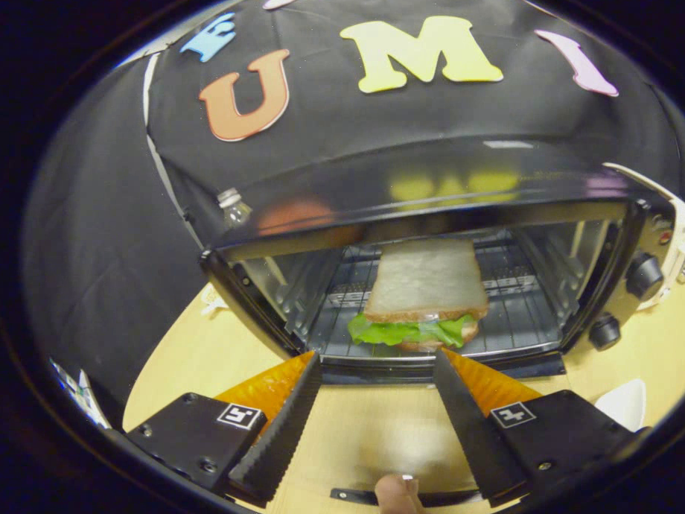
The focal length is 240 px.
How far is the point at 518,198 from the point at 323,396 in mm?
260

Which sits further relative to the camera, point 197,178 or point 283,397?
point 197,178

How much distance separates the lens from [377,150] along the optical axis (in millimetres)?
512

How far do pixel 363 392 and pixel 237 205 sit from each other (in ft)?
0.915

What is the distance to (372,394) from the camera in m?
0.201

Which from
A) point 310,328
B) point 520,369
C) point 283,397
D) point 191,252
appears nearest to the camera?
point 283,397

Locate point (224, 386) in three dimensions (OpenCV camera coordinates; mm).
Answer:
(-174, 204, 263)

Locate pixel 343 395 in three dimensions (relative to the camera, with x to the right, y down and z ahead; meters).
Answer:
(-0.003, 0.162, 0.209)

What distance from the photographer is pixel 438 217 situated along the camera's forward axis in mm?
100

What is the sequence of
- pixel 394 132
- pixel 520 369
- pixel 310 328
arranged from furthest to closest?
1. pixel 394 132
2. pixel 310 328
3. pixel 520 369

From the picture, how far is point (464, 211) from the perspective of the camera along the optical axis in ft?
0.309

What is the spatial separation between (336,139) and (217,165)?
362 millimetres

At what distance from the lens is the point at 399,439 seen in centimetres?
14.9

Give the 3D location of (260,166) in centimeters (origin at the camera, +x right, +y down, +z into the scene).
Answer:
(-23.2, -28.1, 59.0)

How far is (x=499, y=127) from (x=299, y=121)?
482 mm

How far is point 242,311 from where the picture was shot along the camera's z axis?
16.9 cm

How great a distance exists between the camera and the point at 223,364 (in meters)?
0.300

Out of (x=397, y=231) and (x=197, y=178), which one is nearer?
(x=397, y=231)

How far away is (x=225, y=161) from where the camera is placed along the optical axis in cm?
58.4

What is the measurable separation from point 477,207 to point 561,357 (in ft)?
0.618

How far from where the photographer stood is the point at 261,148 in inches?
22.00

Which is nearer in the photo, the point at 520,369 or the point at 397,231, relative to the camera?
the point at 397,231

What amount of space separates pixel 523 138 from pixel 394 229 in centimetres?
55.9
